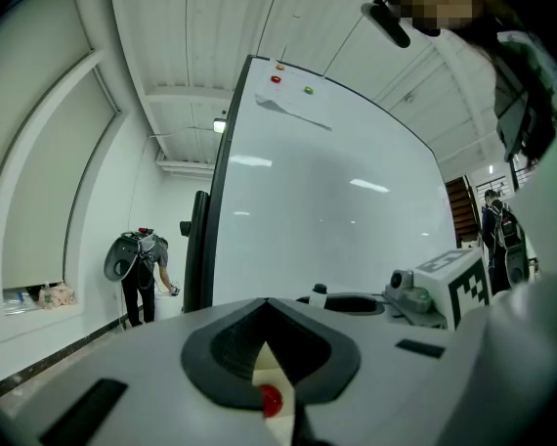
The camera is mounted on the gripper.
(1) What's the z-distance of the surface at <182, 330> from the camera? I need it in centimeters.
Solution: 5.3 cm
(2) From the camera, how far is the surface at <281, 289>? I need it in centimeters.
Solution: 24.0 cm
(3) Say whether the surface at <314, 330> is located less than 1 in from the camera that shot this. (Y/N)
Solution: N
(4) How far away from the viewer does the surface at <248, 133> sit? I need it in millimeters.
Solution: 255 mm
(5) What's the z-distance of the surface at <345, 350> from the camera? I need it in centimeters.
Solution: 4.8 cm
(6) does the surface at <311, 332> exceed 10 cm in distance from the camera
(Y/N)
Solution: N
